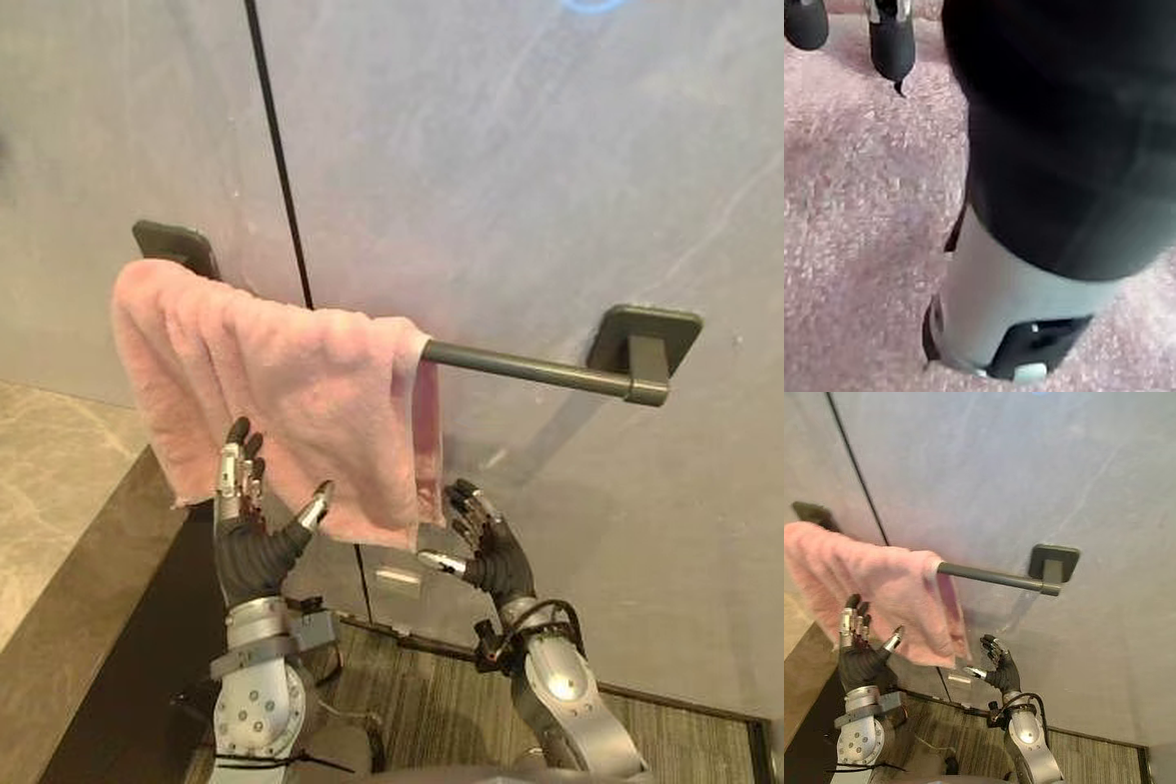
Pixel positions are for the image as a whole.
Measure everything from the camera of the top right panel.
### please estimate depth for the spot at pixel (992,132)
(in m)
0.065 meters or so.

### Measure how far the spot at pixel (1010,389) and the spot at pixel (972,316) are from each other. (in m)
My estimate is 0.054 meters.

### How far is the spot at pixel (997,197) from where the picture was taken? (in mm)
Somewhere near 72 millimeters.

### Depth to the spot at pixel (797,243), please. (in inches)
Maybe 6.4 inches.

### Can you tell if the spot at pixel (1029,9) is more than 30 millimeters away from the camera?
yes

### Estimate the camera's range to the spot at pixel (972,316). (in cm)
Roughly 10.2 centimeters from the viewpoint.

